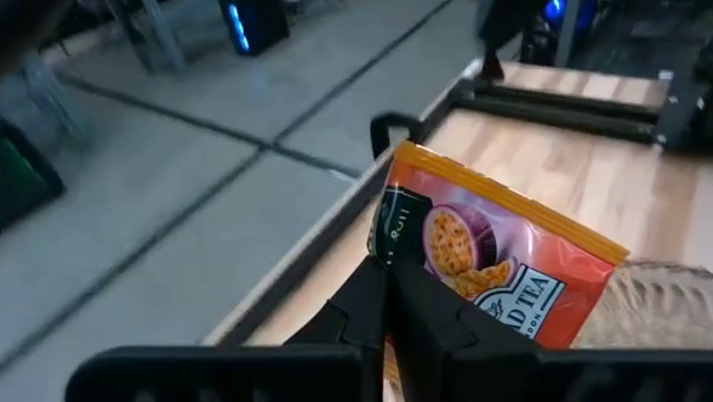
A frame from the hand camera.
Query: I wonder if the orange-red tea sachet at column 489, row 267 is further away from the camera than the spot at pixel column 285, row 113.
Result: No.
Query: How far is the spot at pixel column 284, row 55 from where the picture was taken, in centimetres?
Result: The depth is 321.6 centimetres.
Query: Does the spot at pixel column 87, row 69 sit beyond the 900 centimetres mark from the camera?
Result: No.
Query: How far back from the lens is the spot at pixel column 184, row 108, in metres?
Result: Roughly 2.798 metres from the viewpoint.
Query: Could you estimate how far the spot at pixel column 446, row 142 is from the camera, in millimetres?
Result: Maybe 641 millimetres.
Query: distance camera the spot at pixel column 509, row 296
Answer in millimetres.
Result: The spot at pixel column 509, row 296 sits about 104 millimetres away.
